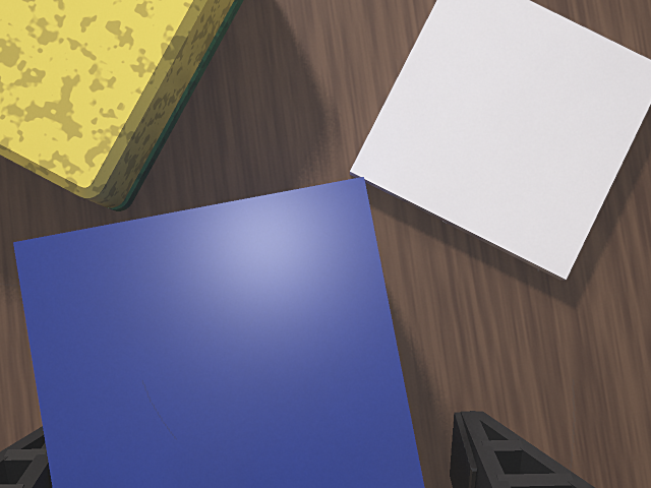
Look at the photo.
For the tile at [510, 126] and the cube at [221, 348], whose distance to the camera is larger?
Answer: the tile
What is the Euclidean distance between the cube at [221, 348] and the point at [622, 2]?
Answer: about 14 centimeters
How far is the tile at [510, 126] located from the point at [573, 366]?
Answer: about 6 centimeters
